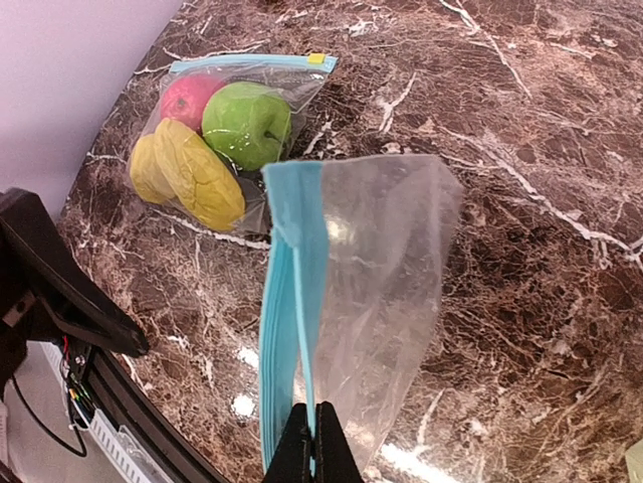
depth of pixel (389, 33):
0.301 metres
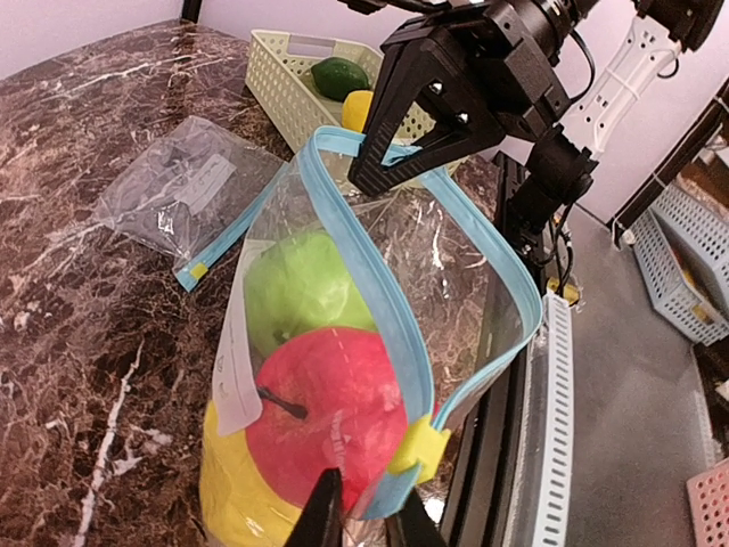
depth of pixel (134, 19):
0.558 metres
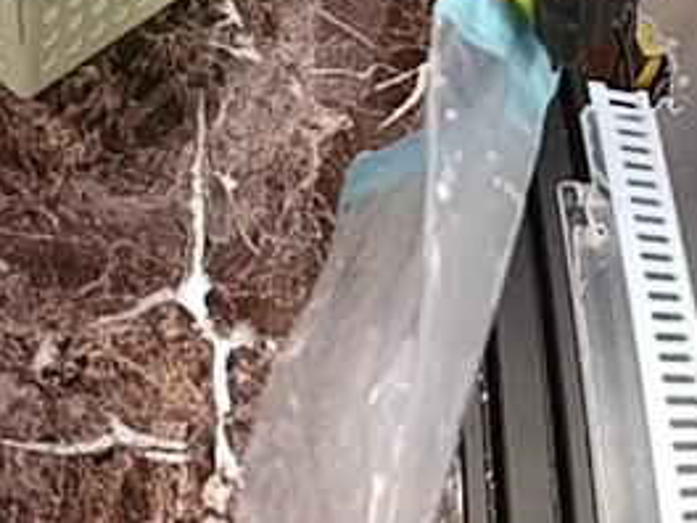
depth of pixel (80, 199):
0.378 metres
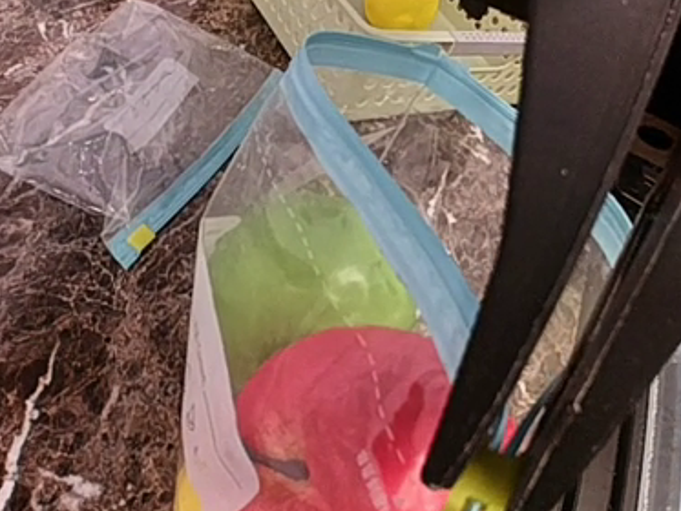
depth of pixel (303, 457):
0.142 metres
